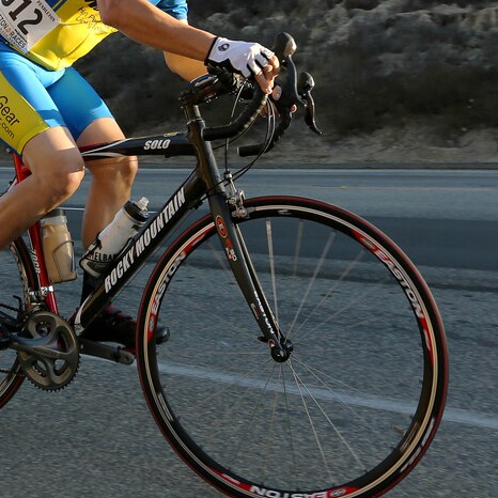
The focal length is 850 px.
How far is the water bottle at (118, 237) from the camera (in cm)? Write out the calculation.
Endpoints: (147, 199), (85, 272)
Actual size ~ 35.3 cm
Size in pixels = sqrt((147 - 85)**2 + (272 - 199)**2) = 96 px
Depth = focal length * actual size / size in pixels = 850 * 35.3 / 96 = 312.6 cm
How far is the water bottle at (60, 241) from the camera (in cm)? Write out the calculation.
Endpoints: (51, 212), (65, 282)
Actual size ~ 28.6 cm
Size in pixels = sqrt((65 - 51)**2 + (282 - 212)**2) = 71 px
Depth = focal length * actual size / size in pixels = 850 * 28.6 / 71 = 342.4 cm
